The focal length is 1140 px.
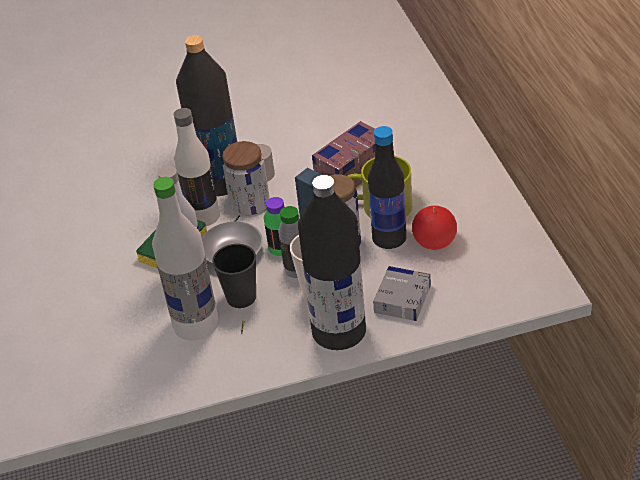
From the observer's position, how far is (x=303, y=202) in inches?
78.87

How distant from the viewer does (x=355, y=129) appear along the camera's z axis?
2.106 m

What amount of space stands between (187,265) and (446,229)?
17.74 inches

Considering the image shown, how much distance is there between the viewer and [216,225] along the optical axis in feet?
6.588

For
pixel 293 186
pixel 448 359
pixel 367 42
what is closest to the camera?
pixel 293 186

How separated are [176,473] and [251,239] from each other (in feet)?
2.506

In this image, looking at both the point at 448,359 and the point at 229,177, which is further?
the point at 448,359

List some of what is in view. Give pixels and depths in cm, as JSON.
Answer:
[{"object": "box", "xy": [402, 293], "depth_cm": 184.3}, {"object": "bottle", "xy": [182, 268], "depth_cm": 173.5}]

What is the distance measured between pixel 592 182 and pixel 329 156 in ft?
1.523

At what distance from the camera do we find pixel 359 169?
6.793 feet

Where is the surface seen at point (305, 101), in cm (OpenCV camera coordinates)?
(-2.9, -27.9, 229.6)

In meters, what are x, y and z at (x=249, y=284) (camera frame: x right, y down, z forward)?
(-0.115, 0.072, 1.854)

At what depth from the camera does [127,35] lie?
2.534 m

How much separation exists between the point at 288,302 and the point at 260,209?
0.759 feet

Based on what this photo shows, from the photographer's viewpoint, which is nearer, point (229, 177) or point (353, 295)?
point (353, 295)

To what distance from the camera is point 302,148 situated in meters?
2.186

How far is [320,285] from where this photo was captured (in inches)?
67.29

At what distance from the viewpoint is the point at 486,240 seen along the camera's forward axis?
195.8 cm
